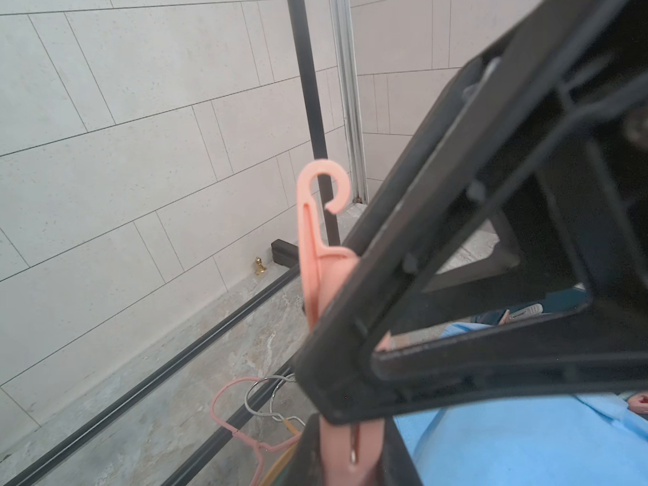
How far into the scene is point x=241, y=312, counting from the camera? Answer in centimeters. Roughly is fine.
Roughly 55 centimeters.
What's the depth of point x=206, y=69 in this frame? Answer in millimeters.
The depth is 563 millimeters.
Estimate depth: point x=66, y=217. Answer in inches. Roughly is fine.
Maybe 19 inches.
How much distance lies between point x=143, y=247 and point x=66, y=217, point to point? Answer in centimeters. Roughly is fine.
The distance is about 11 centimeters.
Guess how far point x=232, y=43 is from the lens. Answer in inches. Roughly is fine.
23 inches or so.
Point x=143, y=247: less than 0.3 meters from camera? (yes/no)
no
